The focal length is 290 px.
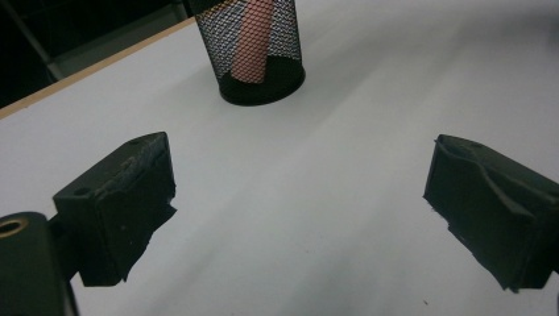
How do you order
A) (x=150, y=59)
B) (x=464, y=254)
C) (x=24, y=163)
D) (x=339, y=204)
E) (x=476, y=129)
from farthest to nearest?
(x=150, y=59) → (x=24, y=163) → (x=476, y=129) → (x=339, y=204) → (x=464, y=254)

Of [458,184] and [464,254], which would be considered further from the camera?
[464,254]

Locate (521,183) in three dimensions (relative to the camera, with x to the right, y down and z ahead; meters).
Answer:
(0.052, 0.006, 0.061)

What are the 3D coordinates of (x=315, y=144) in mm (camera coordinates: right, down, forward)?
(25, -10, 201)

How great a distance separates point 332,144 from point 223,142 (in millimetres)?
83

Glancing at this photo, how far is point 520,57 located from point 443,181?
23.8 cm

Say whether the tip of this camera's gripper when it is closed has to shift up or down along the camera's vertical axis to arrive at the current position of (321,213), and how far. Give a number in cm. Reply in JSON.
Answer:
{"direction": "down", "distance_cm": 2.9}

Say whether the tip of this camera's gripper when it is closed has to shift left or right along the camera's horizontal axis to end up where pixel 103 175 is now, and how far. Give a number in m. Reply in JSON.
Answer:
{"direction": "left", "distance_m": 0.054}

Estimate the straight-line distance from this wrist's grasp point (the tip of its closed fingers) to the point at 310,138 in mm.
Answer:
97

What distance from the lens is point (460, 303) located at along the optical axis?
4.57 inches

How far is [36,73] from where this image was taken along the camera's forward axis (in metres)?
1.290

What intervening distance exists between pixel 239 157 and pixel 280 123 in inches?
1.77

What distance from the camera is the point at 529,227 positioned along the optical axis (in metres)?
0.057

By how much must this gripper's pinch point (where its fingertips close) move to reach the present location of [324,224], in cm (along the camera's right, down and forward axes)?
(1.4, 3.4, 4.2)

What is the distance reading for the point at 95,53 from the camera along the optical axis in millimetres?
1481

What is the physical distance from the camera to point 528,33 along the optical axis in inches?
10.42

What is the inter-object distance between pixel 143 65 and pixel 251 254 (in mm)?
315

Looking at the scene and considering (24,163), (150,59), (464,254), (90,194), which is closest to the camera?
(90,194)

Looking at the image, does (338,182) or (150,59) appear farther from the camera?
(150,59)

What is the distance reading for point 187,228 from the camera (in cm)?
16.7

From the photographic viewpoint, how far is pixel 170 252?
0.515 feet

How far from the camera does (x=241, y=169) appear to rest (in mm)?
195

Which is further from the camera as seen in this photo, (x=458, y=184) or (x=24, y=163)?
(x=24, y=163)

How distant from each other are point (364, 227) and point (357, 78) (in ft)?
0.500

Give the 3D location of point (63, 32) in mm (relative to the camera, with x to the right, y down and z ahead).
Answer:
(-1053, -615, 1385)

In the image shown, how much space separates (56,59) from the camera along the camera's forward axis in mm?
1342

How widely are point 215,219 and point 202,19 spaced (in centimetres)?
15.0
